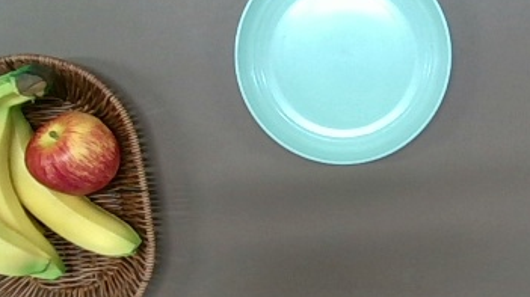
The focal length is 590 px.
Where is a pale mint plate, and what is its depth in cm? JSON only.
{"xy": [343, 52], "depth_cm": 54.9}
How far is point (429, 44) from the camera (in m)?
0.540
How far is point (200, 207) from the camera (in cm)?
58.3
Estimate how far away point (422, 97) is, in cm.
54.5
